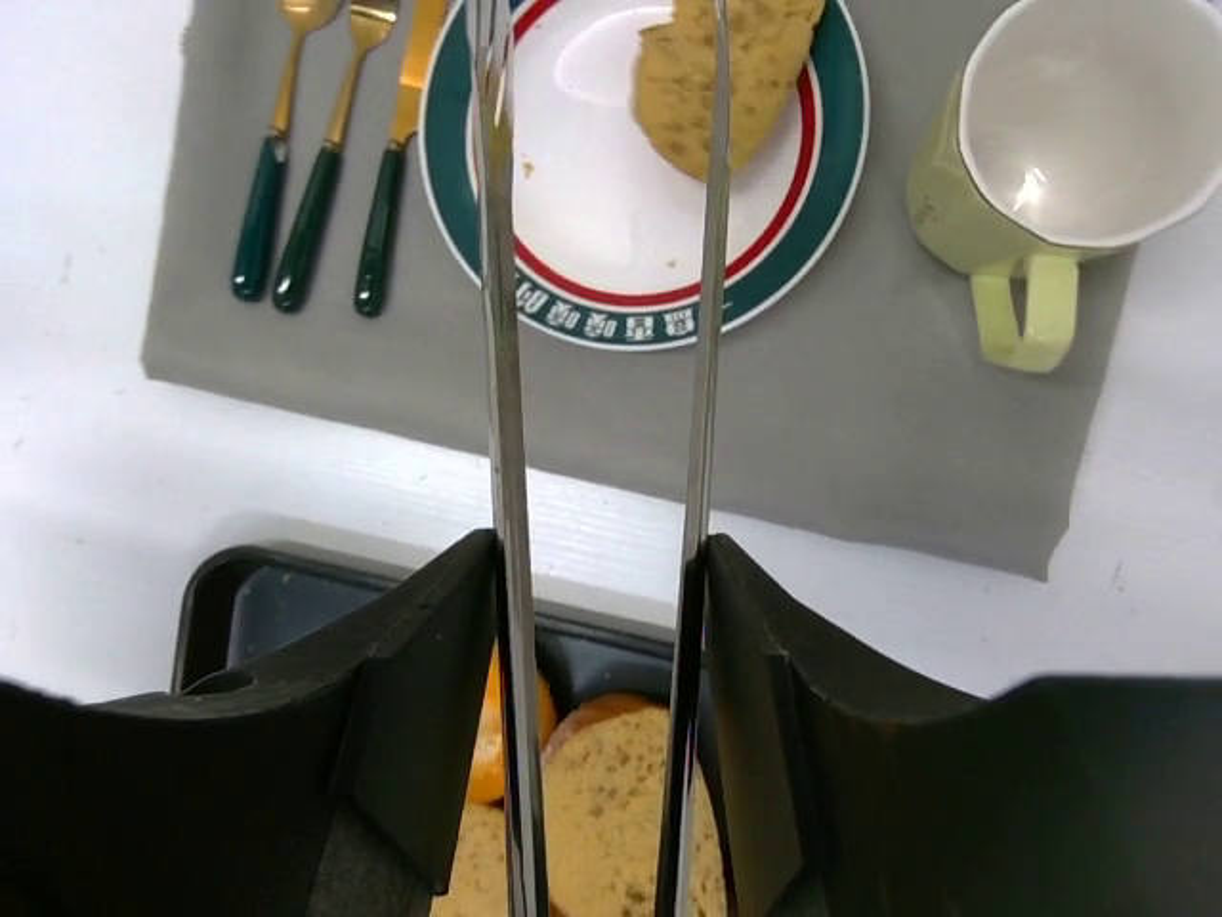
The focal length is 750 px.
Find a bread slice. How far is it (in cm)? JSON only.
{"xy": [604, 763], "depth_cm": 34.0}
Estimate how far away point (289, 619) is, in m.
0.396
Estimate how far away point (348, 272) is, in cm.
37.2
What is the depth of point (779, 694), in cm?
7.5
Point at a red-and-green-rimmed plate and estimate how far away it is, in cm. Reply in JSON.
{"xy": [608, 220], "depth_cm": 35.1}
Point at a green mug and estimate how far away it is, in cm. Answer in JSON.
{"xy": [1072, 144], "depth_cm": 28.0}
